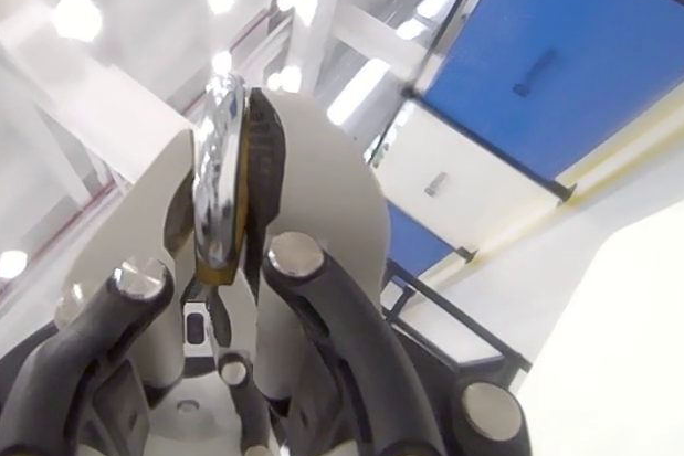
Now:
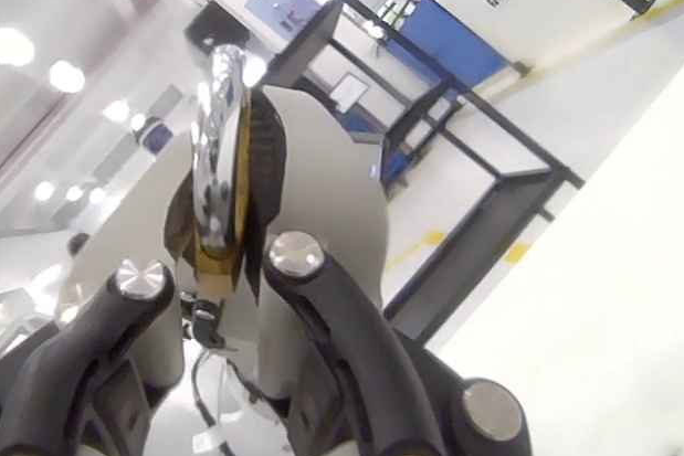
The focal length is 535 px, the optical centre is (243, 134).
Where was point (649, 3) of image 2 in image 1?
[570, 191]
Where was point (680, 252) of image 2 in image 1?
[622, 437]
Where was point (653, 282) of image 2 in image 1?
out of view
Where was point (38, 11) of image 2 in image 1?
out of view
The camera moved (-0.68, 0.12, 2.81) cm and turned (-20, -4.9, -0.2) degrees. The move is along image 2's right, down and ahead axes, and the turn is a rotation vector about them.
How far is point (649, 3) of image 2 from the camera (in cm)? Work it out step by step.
Match in image 1: (570, 191)
Lens distortion: too large to triangulate
Depth by eye ≈ 252.9 cm
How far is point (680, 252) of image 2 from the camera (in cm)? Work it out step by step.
Match in image 1: (622, 437)
Lens distortion: too large to triangulate
Depth by eye ≈ 37.8 cm
